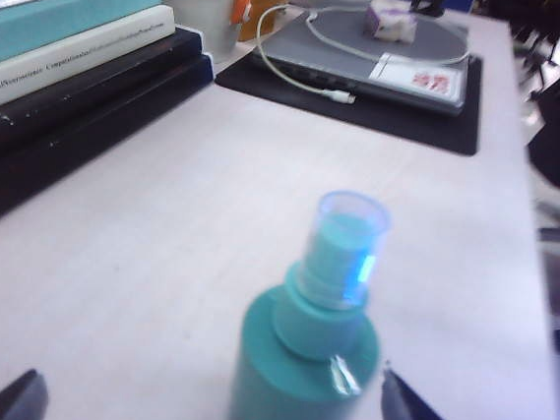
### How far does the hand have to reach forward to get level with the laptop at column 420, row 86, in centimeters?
37.6 cm in the pointing direction.

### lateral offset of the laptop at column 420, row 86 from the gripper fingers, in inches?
Roughly 6.6 in right for the laptop at column 420, row 86.

